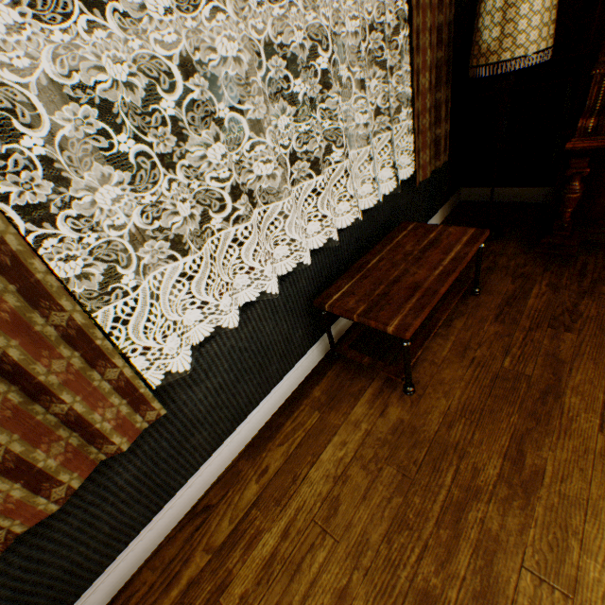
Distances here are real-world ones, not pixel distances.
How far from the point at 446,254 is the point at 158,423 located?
1925 millimetres

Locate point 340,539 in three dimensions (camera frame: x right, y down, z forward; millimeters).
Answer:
(175, 1085, 1386)

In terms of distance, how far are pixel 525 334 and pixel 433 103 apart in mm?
1953

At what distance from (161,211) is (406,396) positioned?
175cm

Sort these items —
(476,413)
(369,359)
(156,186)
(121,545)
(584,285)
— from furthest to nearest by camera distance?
(156,186) → (584,285) → (369,359) → (476,413) → (121,545)

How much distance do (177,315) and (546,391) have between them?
6.63ft

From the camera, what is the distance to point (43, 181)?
11.5 meters

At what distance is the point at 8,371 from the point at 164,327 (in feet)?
2.74

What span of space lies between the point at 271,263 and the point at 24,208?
25.7 meters

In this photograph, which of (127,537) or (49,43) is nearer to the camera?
(49,43)

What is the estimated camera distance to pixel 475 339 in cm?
208

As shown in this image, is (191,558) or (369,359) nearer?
(191,558)

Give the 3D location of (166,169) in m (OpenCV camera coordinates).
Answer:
(-0.68, -0.67, 1.52)

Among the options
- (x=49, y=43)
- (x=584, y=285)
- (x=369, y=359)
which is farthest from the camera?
(x=584, y=285)

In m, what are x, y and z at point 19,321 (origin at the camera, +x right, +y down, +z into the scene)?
(-0.81, 0.06, 0.87)

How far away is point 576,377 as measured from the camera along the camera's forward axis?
1.71 meters

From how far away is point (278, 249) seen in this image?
2.12m

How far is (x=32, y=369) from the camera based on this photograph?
902mm

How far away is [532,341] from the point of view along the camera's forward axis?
1957mm

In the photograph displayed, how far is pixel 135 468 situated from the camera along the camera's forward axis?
4.48 ft

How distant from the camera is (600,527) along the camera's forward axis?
1212mm

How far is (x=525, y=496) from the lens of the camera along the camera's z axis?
4.41 feet
